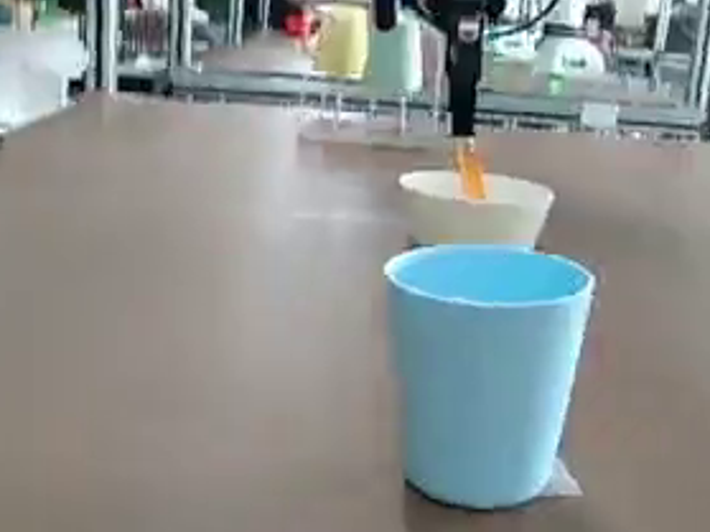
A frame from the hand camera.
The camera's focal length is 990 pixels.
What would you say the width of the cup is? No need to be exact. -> Just about 7 cm.
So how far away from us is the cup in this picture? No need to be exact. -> 34 cm.
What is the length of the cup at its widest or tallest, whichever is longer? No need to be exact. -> It measures roughly 11 cm.
